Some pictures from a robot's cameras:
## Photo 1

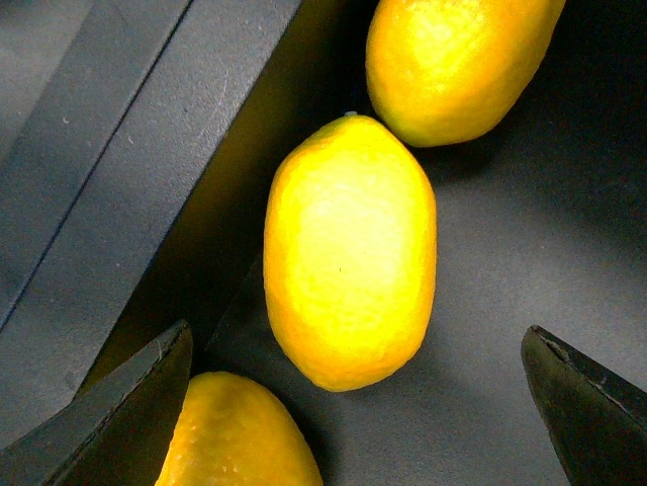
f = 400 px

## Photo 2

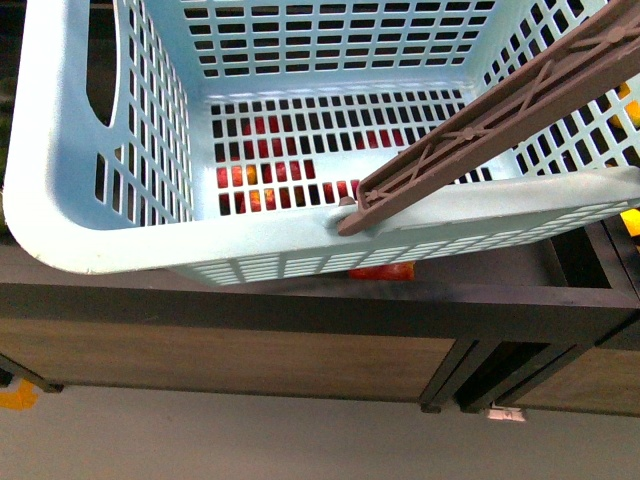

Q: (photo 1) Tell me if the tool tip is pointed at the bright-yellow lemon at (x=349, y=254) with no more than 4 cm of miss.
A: Yep
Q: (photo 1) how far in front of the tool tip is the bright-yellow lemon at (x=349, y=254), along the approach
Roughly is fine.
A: 1 cm
